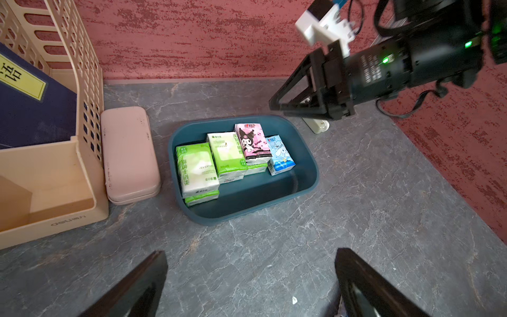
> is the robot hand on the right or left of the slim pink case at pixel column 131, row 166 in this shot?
right
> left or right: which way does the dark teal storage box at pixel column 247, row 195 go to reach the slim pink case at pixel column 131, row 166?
left
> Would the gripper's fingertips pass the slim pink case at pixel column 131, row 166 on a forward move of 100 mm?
No
